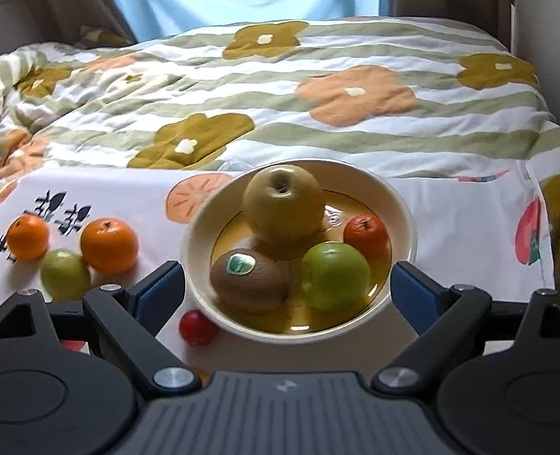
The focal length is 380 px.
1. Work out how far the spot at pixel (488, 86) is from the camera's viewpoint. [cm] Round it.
77 cm.
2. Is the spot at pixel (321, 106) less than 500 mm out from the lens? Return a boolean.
False
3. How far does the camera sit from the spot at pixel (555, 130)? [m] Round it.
0.61 m.
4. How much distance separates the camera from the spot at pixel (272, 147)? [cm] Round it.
76 cm.
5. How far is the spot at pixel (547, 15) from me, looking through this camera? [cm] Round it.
81 cm.
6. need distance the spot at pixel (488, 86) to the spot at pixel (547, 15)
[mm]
426 mm.
